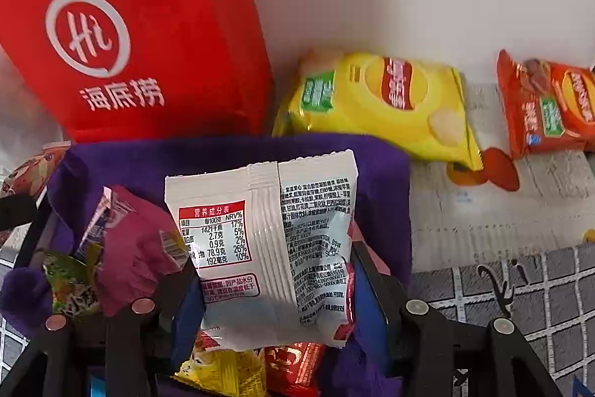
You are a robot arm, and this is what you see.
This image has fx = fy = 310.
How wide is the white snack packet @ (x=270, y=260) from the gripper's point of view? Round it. about 5 cm
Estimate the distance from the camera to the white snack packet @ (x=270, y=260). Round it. about 9 cm
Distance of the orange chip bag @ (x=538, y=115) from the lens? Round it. about 23 cm
